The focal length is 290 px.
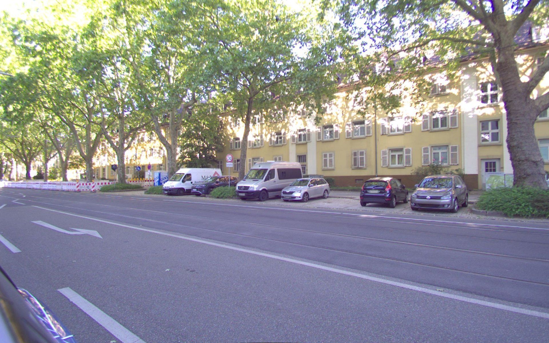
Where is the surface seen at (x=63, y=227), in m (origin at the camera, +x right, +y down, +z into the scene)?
(-6.41, 1.70, 8.83)

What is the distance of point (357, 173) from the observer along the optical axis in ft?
92.6

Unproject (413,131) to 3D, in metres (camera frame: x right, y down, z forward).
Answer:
(12.63, -3.35, 25.11)

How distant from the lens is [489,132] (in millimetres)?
21843

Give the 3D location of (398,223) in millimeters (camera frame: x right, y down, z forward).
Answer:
(3879, 1547, 8655)

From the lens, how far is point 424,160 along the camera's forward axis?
2446 centimetres

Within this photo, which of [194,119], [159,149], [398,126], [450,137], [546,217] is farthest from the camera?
[159,149]

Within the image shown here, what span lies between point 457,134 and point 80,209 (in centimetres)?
2650

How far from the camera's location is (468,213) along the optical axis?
38.0 feet

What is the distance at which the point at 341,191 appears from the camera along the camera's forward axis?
25.1 metres

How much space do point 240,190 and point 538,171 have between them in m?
14.6

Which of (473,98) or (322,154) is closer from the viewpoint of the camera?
(473,98)

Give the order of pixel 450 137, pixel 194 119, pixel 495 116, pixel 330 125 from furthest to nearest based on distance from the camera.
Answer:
1. pixel 194 119
2. pixel 330 125
3. pixel 450 137
4. pixel 495 116

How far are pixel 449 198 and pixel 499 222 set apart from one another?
2759mm

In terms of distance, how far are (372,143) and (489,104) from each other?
9.19 m

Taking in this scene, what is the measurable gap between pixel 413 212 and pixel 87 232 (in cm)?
1214

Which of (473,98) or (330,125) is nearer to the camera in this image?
(473,98)

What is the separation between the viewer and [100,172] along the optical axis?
65700mm

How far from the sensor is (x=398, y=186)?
14681mm

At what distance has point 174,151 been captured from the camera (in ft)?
92.8

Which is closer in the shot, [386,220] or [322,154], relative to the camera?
[386,220]

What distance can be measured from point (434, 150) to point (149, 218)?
23.1 meters

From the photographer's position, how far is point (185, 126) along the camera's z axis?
40087mm
